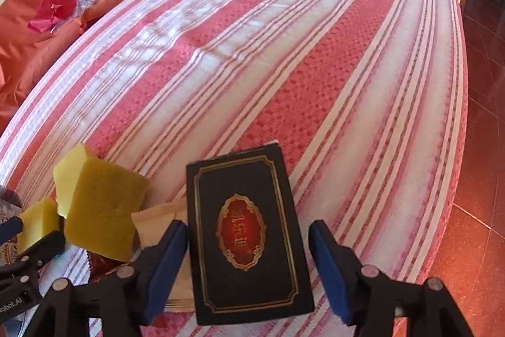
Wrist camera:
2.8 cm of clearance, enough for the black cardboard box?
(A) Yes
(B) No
(B)
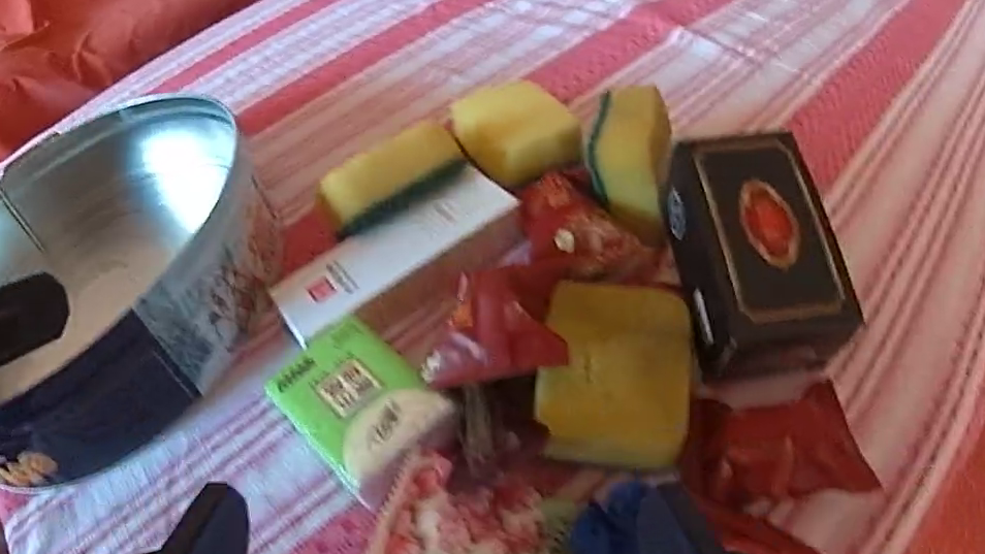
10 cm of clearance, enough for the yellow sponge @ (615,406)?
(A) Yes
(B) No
(A)
